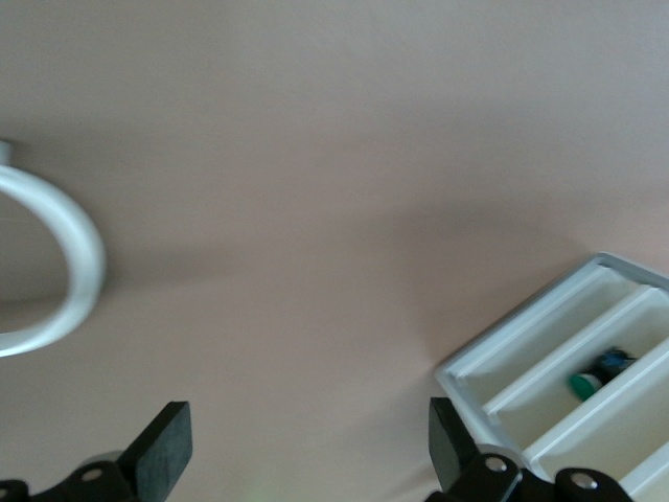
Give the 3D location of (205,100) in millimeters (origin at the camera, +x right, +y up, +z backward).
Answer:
(-104, 121, -317)

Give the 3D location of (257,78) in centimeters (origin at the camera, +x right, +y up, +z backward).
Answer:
(-6.4, 14.1, -32.2)

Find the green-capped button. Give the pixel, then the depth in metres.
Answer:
(586,384), 0.481 metres

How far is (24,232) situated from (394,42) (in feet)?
1.108

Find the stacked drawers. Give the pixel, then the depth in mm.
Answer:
[545, 382], 481 mm

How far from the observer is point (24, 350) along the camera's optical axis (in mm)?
340

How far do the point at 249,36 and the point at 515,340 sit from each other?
46.6cm

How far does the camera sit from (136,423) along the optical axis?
0.422 m

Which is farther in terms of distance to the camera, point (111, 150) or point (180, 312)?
point (180, 312)

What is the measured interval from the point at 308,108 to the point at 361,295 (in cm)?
20.4

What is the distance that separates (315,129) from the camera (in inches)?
13.91

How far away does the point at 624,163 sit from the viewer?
19.37 inches

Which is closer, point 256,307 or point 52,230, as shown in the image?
point 52,230

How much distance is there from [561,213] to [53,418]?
23.55 inches

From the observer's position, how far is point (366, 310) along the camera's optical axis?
457 mm

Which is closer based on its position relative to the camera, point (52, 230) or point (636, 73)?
point (52, 230)

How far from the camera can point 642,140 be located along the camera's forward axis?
0.485m

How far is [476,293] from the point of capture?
50.3 centimetres

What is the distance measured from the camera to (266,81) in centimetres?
32.4
